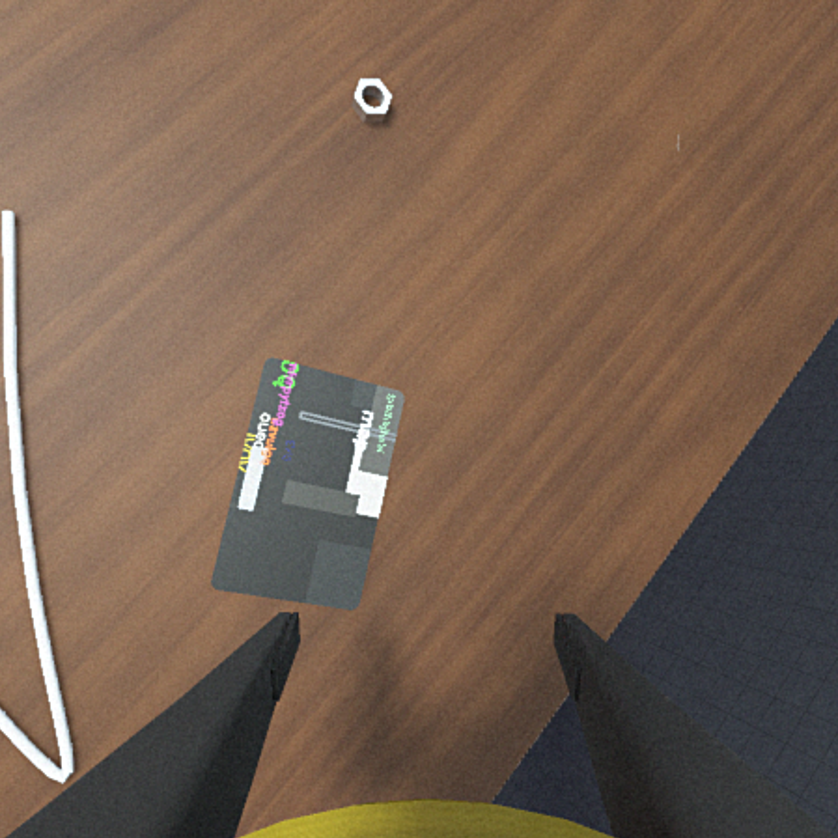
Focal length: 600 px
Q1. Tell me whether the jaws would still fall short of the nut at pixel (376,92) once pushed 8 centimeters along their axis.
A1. Yes.

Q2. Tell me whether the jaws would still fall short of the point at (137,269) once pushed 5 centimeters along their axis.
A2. Yes.

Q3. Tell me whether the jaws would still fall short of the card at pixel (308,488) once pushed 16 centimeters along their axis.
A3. No.

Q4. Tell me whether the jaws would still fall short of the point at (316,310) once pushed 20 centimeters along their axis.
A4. No.

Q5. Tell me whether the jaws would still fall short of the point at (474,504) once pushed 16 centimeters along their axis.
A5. No.

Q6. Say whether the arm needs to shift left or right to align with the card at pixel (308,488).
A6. Confirmed: left.

